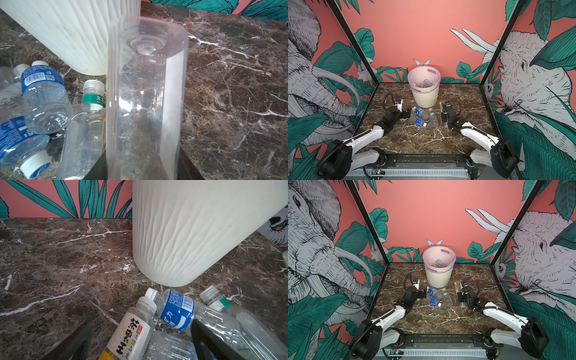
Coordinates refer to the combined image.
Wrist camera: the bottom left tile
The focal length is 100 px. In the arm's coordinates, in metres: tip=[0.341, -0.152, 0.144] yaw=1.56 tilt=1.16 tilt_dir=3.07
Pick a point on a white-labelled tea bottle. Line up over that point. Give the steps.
White-labelled tea bottle: at (130, 339)
Going straight down, the gripper lands at: (133, 336)
Offset right in the picture ≈ -0.003 m
Offset up in the picture ≈ -0.003 m
Picture right, in the arm's axes = (cos(yaw), sin(yaw)) = (cos(1.56), sin(1.56)) = (0.011, 1.000)
Picture up, in the arm's axes = (-sin(yaw), cos(yaw)) = (-1.000, 0.011)
Move = offset right * picture right + offset up * picture up = -0.003 * (0.011, 1.000) + (-0.003) * (-1.000, 0.011) = (0.003, -0.003) m
New position = tip + move = (0.341, -0.152) + (0.003, -0.003) = (0.344, -0.155) m
Length of the move = sqrt(0.003^2 + (-0.003)^2) = 0.004 m
Lined up before the move (within 0.02 m)? 0.004 < 0.02, so yes
